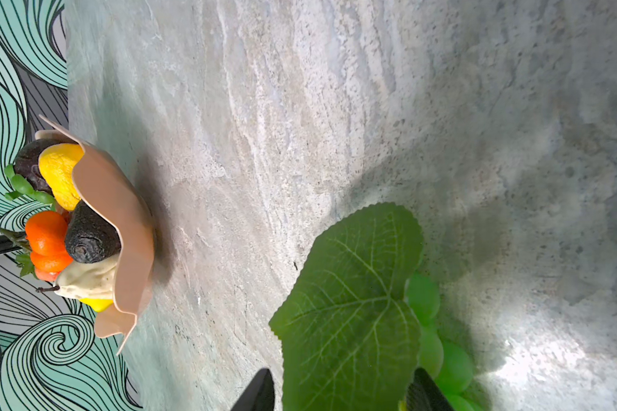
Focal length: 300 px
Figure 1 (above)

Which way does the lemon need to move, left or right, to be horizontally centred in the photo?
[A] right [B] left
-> A
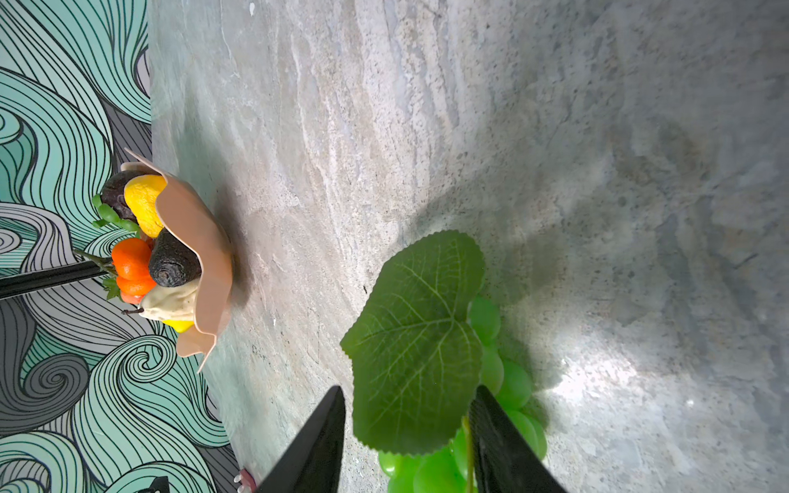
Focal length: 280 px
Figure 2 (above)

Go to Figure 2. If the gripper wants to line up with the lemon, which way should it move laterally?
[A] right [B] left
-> B
